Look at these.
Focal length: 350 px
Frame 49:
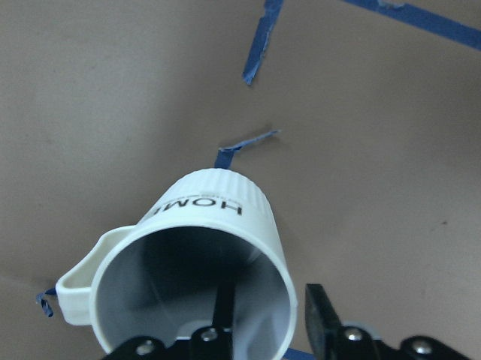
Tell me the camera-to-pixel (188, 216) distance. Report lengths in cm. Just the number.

13.7

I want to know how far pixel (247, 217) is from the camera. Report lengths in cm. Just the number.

15.2

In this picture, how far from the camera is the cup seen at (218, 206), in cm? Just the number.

15.1

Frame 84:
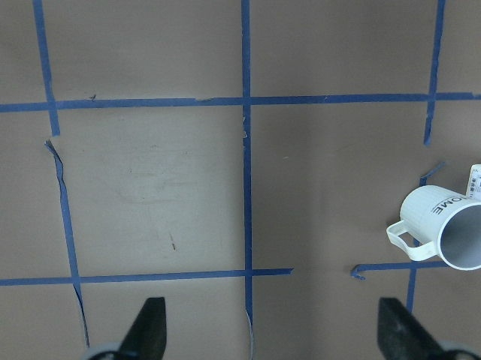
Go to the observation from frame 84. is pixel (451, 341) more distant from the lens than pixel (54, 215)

yes

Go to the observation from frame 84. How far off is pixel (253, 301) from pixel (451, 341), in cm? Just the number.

32.2

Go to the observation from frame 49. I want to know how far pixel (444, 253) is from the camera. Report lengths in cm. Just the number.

23.7

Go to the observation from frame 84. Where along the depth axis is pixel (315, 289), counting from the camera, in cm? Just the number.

50.6

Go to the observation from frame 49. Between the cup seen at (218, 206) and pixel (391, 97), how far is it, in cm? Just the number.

13.2

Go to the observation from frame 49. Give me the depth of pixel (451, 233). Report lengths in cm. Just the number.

23.3

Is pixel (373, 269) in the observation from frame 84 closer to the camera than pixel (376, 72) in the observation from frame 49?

no

